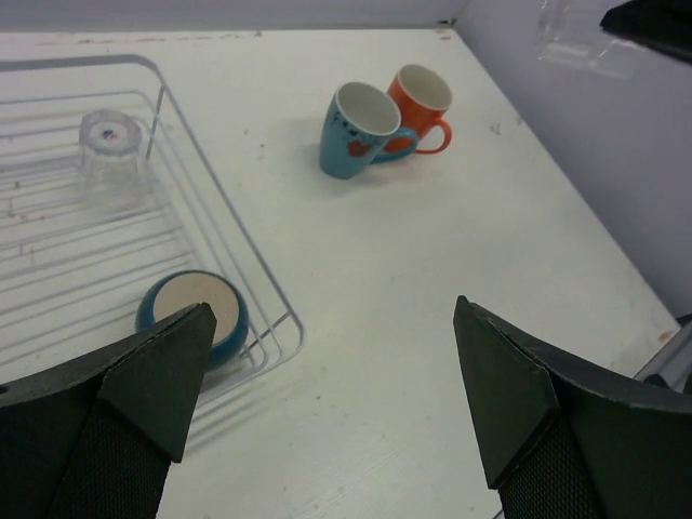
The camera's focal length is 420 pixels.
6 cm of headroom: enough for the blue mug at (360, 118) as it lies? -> Nope.
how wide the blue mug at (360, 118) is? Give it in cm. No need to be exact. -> 10
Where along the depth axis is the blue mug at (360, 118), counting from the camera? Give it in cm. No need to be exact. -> 51
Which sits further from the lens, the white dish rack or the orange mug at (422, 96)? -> orange mug
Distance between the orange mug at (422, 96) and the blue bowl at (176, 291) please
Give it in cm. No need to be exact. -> 42
